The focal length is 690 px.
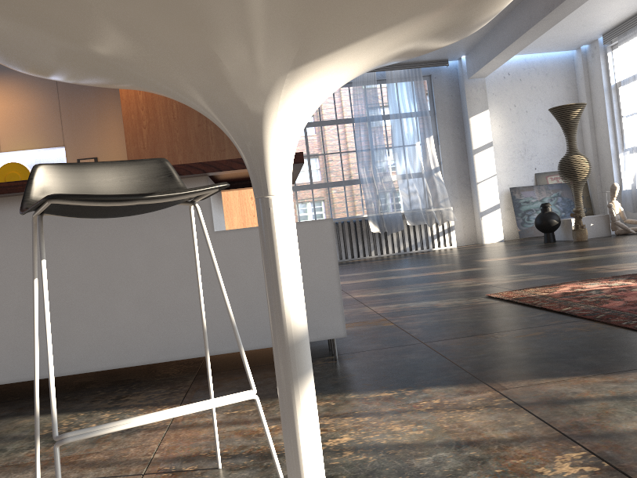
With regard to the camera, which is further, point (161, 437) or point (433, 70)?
point (433, 70)

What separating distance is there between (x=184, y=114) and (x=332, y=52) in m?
4.54

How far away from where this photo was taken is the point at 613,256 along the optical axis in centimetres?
718

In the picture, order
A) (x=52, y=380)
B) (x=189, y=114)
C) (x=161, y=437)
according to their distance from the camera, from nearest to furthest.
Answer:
(x=52, y=380) < (x=161, y=437) < (x=189, y=114)

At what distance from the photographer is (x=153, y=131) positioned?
5206 millimetres

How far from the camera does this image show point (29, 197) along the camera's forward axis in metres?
1.59

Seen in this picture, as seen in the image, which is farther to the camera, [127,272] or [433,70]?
[433,70]

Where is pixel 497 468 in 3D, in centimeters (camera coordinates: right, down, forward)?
(42, 53, 159)

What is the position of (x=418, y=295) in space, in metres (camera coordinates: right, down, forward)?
(0.82, 0.47, 5.65)

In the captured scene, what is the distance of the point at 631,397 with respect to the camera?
2.01 meters

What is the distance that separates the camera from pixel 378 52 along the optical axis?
36.1 inches

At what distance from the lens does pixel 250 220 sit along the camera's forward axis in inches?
207

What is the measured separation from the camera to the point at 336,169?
48.0 ft

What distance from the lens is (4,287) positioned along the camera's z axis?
3.08 meters

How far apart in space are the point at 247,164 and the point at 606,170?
14.9 metres

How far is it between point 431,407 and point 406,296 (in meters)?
3.54

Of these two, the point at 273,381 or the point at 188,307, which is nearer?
the point at 273,381

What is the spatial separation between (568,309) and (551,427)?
2138 mm

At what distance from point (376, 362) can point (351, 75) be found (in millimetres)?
2251

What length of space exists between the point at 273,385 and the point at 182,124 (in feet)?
9.53

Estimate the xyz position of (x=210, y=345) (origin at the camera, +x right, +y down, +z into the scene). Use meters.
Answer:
(-0.48, 0.48, 3.15)

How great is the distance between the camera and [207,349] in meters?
1.78

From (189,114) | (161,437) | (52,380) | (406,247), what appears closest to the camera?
(52,380)
